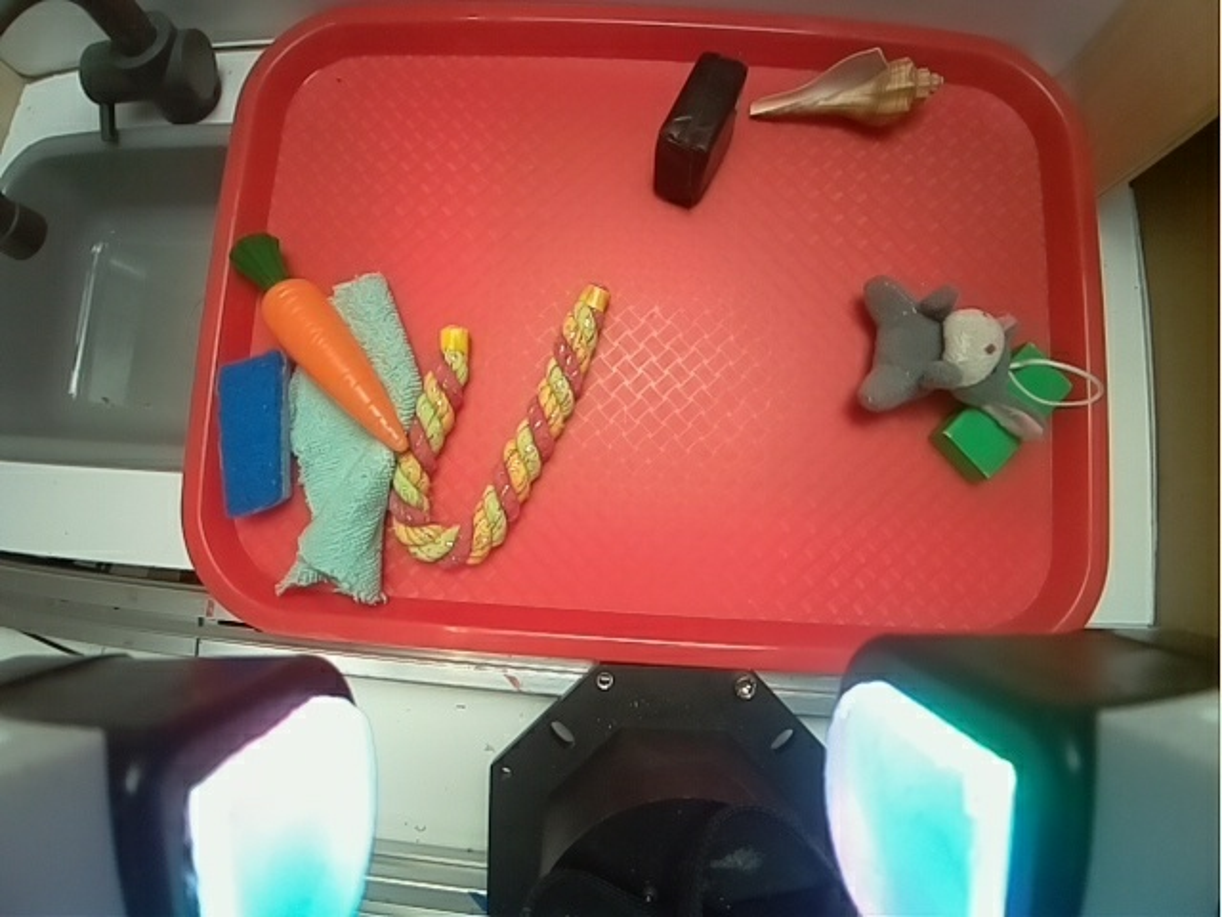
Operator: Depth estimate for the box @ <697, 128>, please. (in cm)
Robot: 26.3
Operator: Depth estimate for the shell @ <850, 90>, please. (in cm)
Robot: 28.3
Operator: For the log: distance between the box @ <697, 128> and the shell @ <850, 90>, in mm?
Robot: 86
